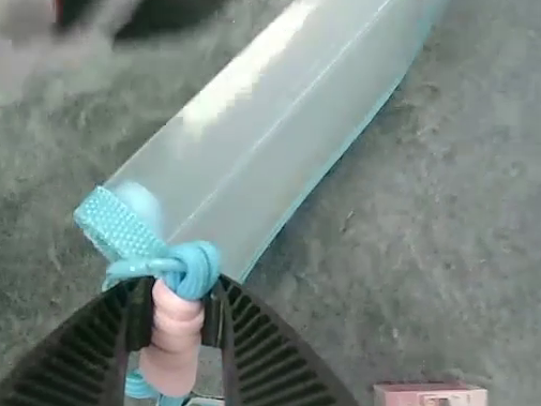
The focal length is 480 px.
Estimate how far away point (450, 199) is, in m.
0.290
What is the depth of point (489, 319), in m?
0.287
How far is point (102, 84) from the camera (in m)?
0.261
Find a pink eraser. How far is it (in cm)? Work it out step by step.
Position in the image: (439, 401)
Edges: (375, 403), (487, 401)
Apparent size = sqrt((487 - 375)^2 + (403 - 401)^2) = 112 px
True size ≈ 6.1 cm
Distance = focal length * true size / apparent size = 480 * 6.1 / 112 = 26.1 cm
